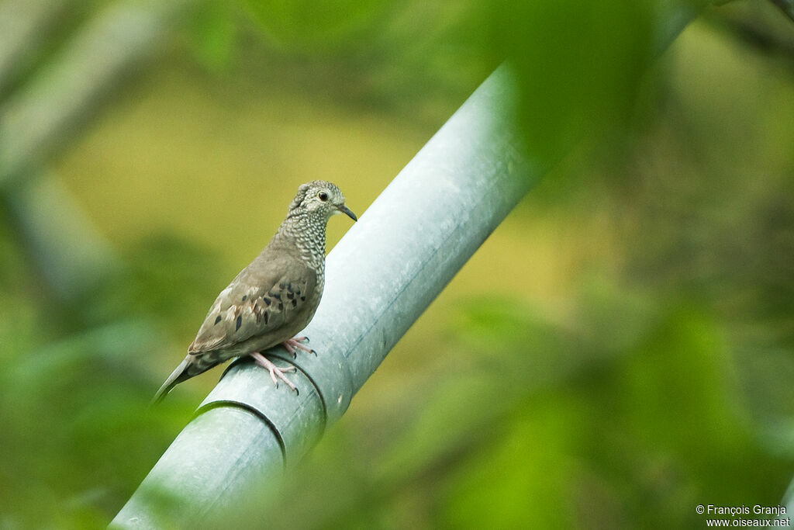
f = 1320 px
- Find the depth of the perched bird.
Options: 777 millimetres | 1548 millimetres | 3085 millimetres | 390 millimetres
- 777 millimetres
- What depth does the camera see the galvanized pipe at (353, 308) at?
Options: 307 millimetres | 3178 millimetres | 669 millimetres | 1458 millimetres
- 669 millimetres
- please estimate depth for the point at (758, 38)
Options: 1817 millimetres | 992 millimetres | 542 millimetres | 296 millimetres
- 542 millimetres
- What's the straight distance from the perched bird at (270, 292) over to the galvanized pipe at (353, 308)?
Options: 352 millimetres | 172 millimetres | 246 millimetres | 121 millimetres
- 121 millimetres
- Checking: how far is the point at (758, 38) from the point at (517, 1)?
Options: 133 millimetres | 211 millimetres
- 211 millimetres
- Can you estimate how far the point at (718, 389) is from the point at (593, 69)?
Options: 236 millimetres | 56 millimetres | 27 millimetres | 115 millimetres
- 115 millimetres
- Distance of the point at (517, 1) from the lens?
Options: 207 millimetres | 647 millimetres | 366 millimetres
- 366 millimetres
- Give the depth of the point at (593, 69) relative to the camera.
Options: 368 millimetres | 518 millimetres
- 368 millimetres
